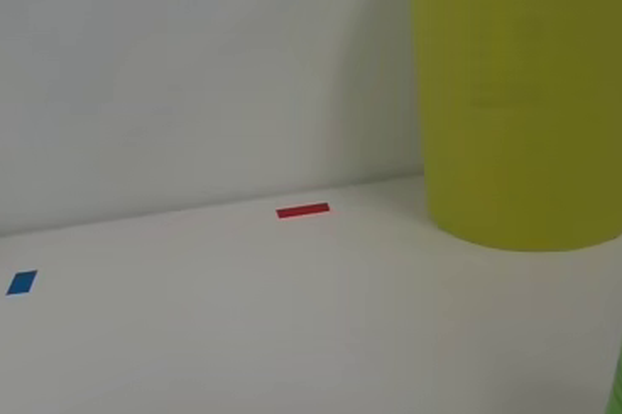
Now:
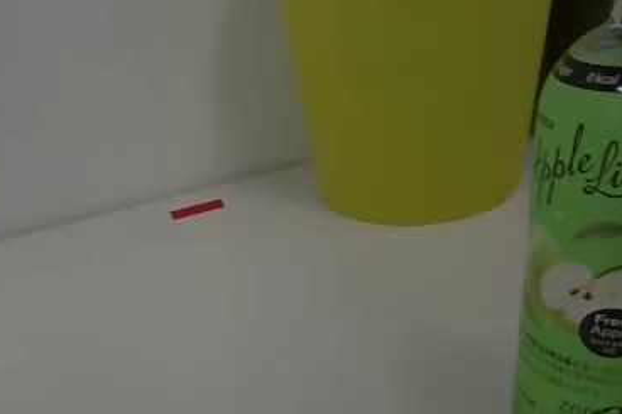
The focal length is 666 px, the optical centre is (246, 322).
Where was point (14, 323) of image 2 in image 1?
[119, 300]
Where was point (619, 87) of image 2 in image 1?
out of view
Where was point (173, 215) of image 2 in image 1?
[277, 213]
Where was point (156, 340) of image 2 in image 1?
[250, 333]
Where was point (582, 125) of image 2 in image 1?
out of view
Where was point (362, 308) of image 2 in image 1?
[456, 328]
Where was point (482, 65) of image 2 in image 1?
[612, 97]
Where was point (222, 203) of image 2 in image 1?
[328, 207]
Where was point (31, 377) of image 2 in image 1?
[130, 353]
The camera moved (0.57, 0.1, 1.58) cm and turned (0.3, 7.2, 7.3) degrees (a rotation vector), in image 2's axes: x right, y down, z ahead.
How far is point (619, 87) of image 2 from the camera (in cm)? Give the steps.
Match in image 1: out of view, so can't triangulate
Estimated depth ~ 19.2 cm
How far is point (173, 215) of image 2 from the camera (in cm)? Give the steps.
Match in image 1: (277, 213)
Lens distortion: small
Without the rotation = (277, 213) rotated by (-0.3, -7.2, -7.3) degrees = (179, 218)
Parallax in x = 179 - 173 = 6 px, too small to triangulate
Estimated depth ~ 57.3 cm
